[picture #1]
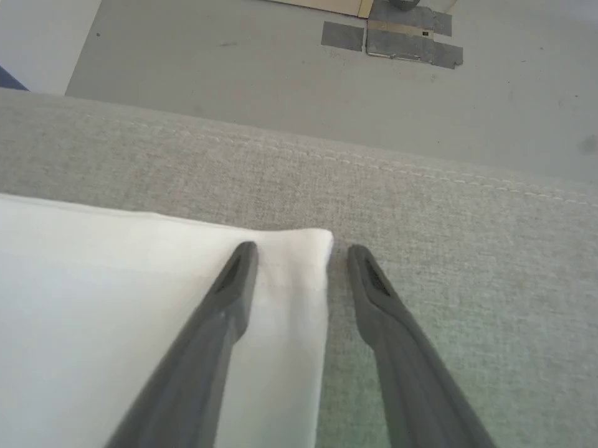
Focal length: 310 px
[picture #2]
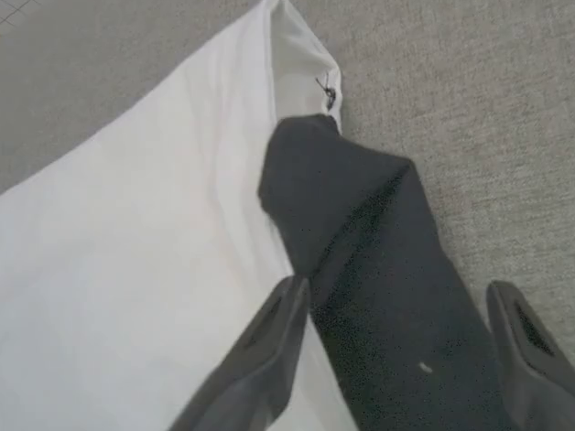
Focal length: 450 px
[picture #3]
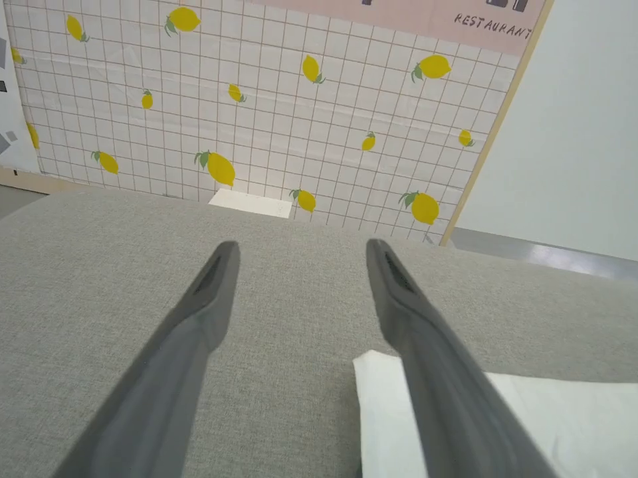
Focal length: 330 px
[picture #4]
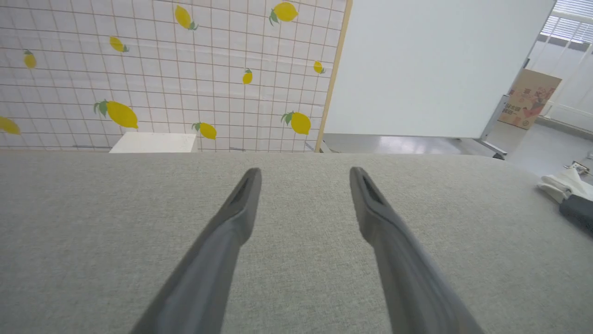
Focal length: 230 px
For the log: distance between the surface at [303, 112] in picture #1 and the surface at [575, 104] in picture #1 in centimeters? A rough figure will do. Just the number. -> 51
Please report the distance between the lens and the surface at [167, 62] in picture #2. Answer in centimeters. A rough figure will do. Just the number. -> 24
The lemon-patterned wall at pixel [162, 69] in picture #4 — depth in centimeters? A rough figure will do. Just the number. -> 68
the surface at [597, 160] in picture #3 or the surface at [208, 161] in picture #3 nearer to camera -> surface at [208, 161] in picture #3
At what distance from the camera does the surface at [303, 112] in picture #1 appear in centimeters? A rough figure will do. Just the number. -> 52
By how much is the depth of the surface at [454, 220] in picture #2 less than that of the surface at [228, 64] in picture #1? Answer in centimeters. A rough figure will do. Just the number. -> 41
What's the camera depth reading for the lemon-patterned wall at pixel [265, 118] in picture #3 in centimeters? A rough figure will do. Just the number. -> 84
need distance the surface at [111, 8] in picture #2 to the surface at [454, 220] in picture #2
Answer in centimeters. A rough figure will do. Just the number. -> 28
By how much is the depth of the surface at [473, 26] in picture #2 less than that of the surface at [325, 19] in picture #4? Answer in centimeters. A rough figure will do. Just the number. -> 57
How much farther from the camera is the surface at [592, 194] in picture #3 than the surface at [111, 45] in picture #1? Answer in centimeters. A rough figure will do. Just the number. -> 60
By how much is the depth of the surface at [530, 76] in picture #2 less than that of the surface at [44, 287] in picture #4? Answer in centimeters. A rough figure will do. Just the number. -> 3
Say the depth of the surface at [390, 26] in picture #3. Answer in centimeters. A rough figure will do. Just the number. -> 73
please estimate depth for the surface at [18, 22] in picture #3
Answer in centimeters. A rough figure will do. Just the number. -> 71
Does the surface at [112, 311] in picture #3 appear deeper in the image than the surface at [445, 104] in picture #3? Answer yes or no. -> No.
